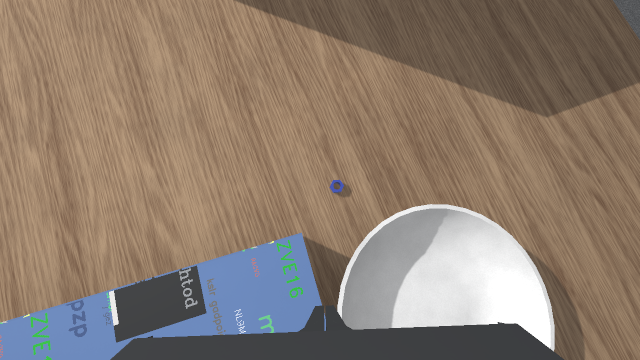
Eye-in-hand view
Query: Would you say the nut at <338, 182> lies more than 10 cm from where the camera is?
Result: Yes.
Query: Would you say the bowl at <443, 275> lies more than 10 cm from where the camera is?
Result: Yes.
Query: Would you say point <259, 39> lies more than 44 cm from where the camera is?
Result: No.
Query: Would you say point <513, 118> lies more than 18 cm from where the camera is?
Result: Yes.
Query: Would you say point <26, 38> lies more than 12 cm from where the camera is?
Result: Yes.
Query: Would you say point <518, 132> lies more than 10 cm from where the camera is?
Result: Yes.
